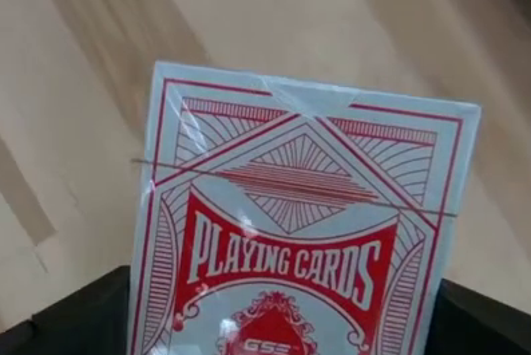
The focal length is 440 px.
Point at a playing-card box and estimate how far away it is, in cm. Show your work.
Pixel: (290, 276)
Endpoints: (134, 255), (437, 293)
Apparent size = √((437 − 134)² + (293 − 255)²) = 305 px
True size ≈ 6.3 cm
Distance from the camera = focal length × true size ÷ apparent size = 440 × 6.3 ÷ 305 = 9.1 cm
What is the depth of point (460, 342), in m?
0.08
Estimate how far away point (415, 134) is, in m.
0.09
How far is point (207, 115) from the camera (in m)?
0.09
